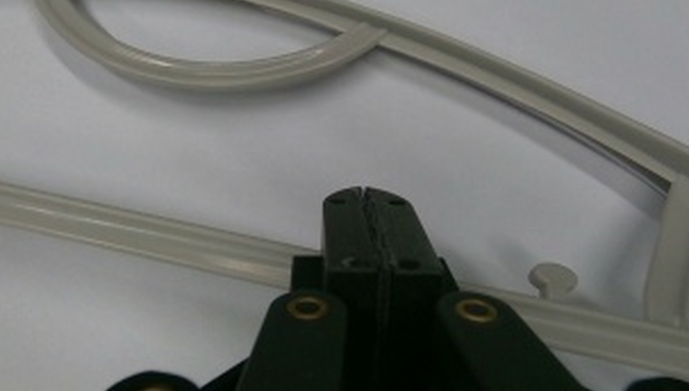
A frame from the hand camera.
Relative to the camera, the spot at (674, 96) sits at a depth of 16.8 centimetres.
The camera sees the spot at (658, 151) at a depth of 13.7 centimetres.
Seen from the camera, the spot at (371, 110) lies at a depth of 16.1 centimetres.
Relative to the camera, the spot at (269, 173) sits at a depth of 14.8 centimetres.
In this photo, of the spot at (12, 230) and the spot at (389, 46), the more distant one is the spot at (389, 46).
